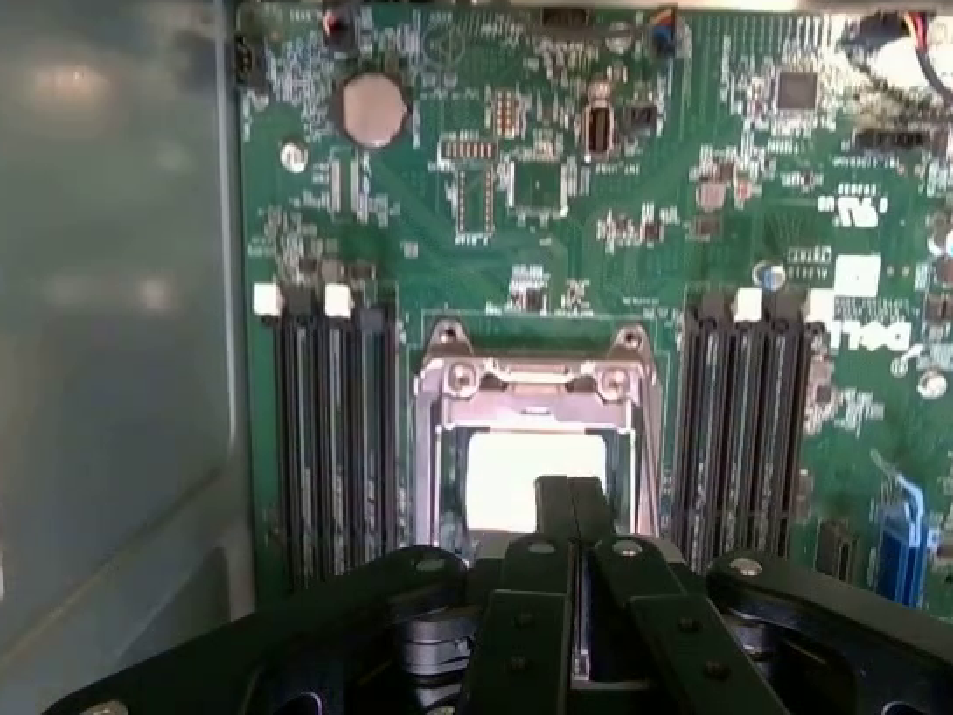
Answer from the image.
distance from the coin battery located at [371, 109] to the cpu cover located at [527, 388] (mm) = 93
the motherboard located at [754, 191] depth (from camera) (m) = 0.20
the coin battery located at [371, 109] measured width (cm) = 2
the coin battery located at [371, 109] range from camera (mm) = 195
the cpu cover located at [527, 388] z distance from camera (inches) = 8
